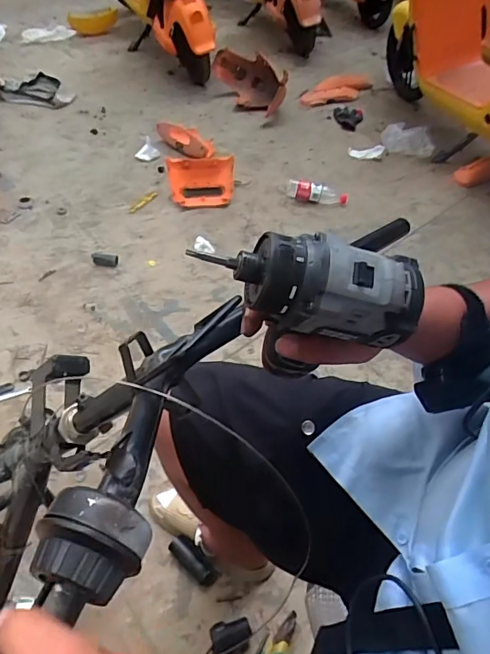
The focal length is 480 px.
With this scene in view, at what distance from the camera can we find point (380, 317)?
279 millimetres

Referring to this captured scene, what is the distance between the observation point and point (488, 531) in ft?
1.074

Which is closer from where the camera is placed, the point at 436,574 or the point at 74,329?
the point at 436,574

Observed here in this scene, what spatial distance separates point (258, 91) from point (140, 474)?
243.3 cm

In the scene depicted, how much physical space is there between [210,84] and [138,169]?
802mm

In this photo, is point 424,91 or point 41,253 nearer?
point 41,253

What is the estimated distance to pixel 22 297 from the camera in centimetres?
140.1

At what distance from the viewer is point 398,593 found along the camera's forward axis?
1.367 feet

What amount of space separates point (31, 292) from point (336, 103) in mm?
1777

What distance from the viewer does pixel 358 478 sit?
0.500 m

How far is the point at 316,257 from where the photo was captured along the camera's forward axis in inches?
10.56

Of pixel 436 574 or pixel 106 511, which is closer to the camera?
pixel 106 511

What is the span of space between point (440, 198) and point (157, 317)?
46.58 inches

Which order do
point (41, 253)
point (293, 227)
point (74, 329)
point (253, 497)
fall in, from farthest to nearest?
point (293, 227)
point (41, 253)
point (74, 329)
point (253, 497)

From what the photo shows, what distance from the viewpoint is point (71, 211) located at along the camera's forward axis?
5.507 ft

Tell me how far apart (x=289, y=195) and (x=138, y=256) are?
63.8 centimetres

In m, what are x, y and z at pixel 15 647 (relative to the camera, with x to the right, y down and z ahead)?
(-0.088, 0.122, 0.184)

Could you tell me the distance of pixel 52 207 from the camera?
1699 millimetres

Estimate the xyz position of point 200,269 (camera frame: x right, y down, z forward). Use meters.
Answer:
(-0.141, -0.181, 1.510)

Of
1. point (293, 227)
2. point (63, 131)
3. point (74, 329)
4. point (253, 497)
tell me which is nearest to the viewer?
point (253, 497)

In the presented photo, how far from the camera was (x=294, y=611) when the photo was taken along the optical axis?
0.885m

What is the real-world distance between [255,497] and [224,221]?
49.83 inches

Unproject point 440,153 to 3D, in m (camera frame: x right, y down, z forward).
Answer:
(0.819, -0.725, 2.017)
